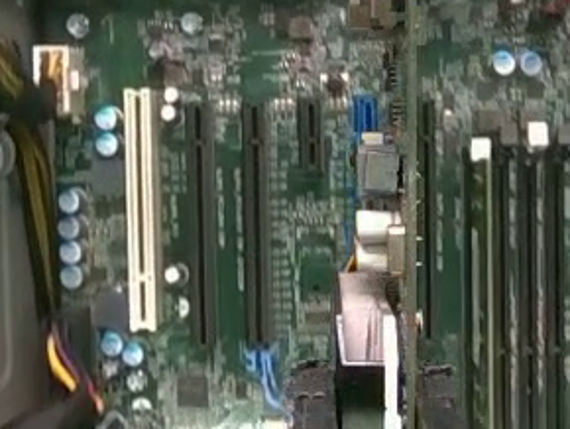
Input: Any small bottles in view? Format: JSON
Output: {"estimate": false}
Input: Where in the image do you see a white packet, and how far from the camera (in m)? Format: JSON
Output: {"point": null, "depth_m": null}
